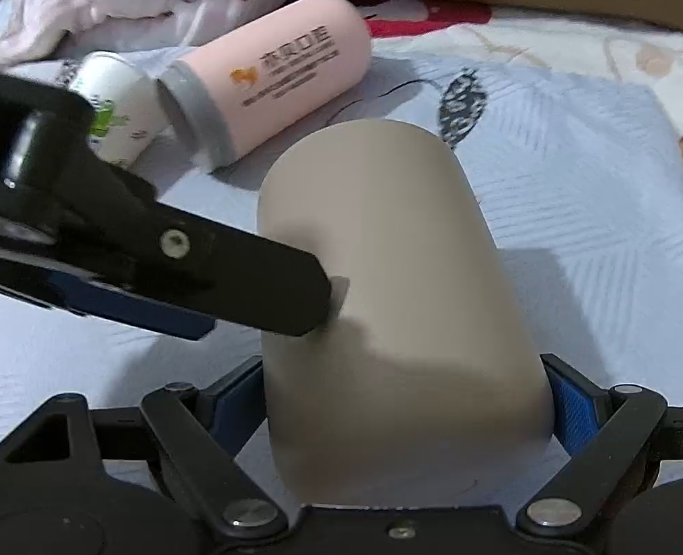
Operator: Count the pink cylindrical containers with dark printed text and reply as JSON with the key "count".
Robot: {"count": 1}
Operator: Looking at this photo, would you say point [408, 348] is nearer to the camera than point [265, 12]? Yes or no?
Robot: Yes.
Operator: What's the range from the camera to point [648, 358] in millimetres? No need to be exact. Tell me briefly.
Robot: 166 mm, roughly.
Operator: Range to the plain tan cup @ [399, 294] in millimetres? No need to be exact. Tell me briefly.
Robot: Approximately 105 mm.
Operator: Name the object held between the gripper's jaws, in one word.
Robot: Cup
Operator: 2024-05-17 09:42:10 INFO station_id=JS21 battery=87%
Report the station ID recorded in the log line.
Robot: Station ID JS21
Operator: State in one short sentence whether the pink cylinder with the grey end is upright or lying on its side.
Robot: It is lying on its side.
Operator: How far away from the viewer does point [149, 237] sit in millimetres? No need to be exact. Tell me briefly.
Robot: It's roughly 76 mm from the lens.
